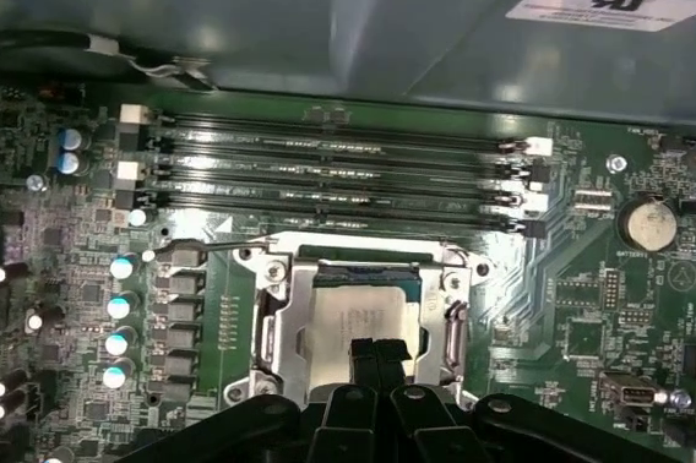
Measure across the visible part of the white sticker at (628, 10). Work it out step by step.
Real size ≈ 3.0 cm
Edges: (522, 0), (692, 16)
Size in the image = √((692 − 522)² + (16 − 0)²) = 171 px
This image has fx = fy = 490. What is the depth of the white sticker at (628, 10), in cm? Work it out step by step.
Distance = focal length × real size ÷ size in the image = 490 × 3.0 ÷ 171 = 8.6 cm
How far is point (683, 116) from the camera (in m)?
0.184
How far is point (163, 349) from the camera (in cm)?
18.9
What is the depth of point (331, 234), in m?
0.190
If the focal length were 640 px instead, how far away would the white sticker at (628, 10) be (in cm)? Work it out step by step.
Distance = focal length × real size ÷ size in the image = 640 × 3.0 ÷ 171 = 11.2 cm
